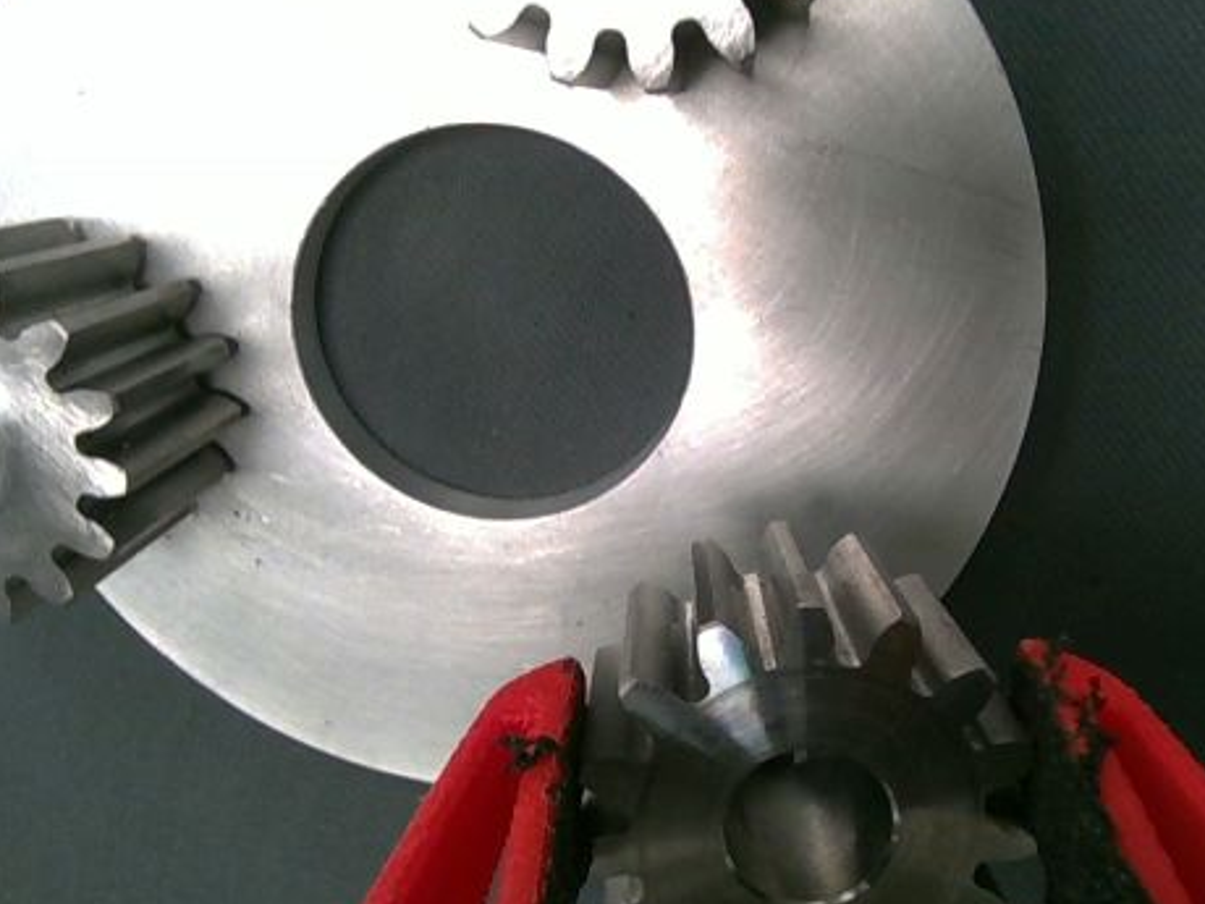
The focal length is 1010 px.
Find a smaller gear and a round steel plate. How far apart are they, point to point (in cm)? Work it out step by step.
Smaller gear: at (40, 412), depth ~ 10.2 cm
Round steel plate: at (216, 32), depth ~ 11.6 cm
Offset across the image ~ 4.6 cm
Depth offset = 11.6 - 10.2 = 1.4 cm
Straight-line distance = sqrt(offset across the image**2 + depth offset**2) = sqrt(4.6**2 + 1.4**2) = 4.8 cm
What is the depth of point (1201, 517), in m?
0.14
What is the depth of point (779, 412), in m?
0.13
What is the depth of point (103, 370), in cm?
10.8
